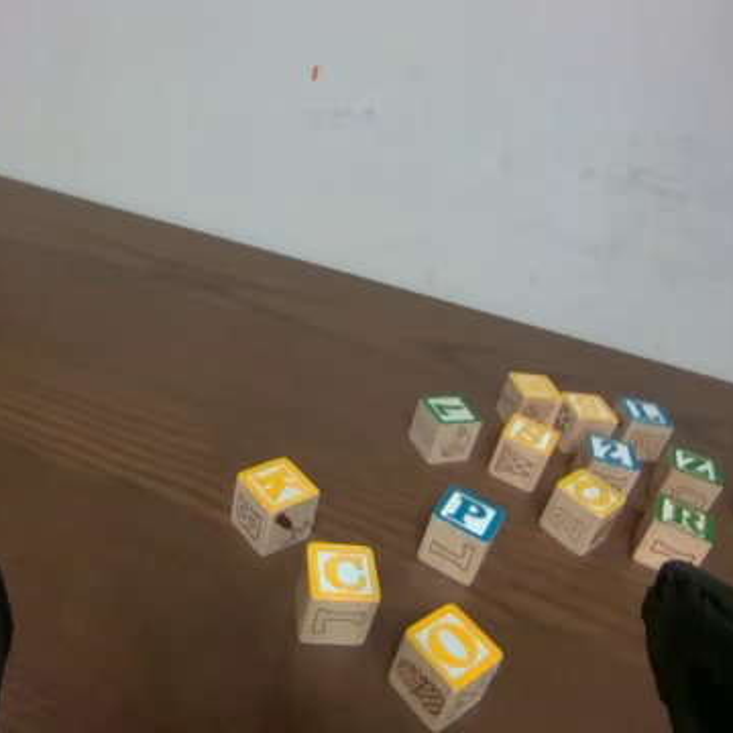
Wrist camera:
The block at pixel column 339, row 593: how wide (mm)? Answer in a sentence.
For the block at pixel column 339, row 593, the width is 33 mm.
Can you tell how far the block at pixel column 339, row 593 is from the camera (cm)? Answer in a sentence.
Looking through the camera, the block at pixel column 339, row 593 is about 26.9 cm away.
